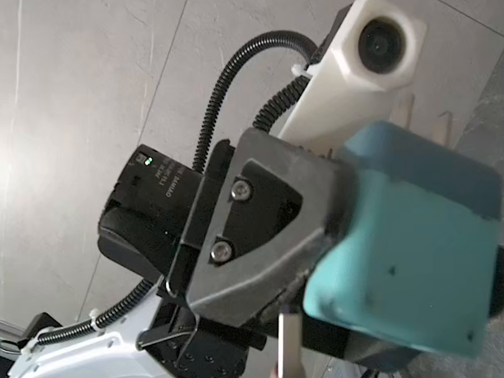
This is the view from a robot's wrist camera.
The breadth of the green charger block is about 1.4 inches.
